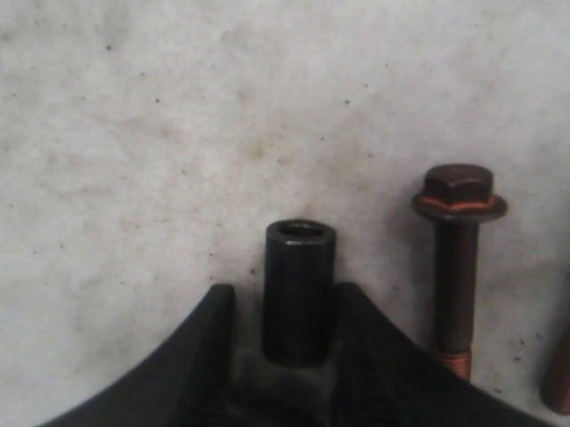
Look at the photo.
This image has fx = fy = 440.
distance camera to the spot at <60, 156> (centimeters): 11.6
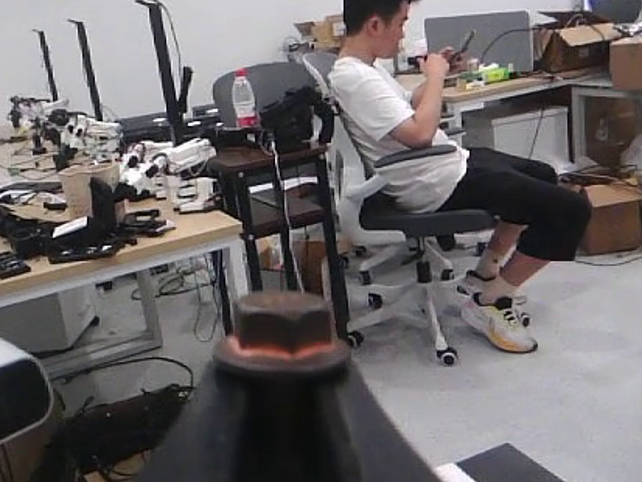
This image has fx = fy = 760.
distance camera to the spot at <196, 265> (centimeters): 346.1
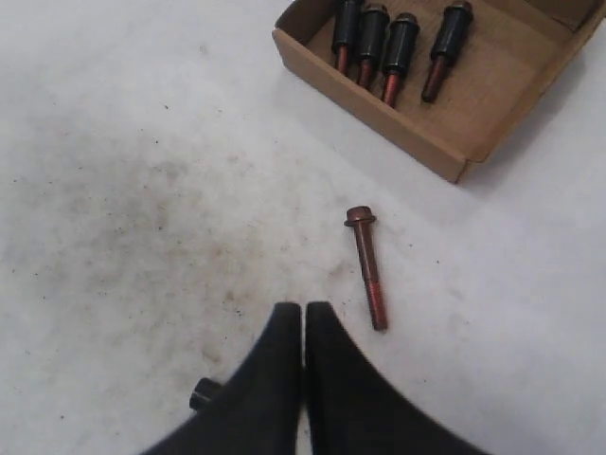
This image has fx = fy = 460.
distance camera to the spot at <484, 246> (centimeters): 28.8
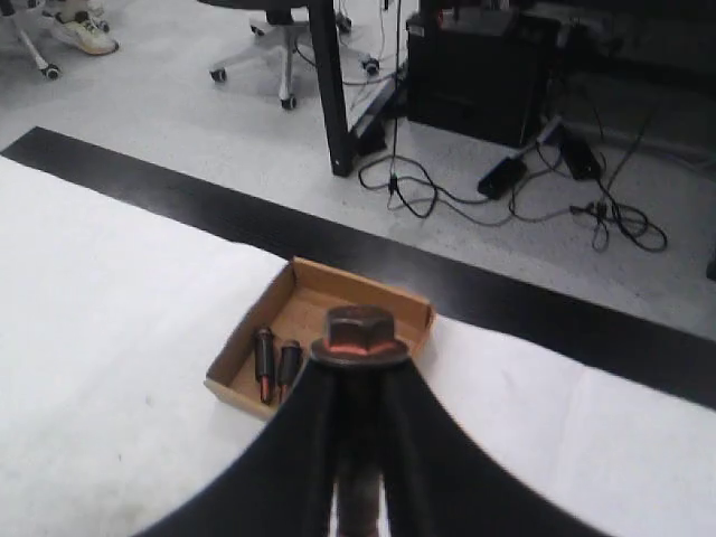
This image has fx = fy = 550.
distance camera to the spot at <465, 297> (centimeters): 56.4
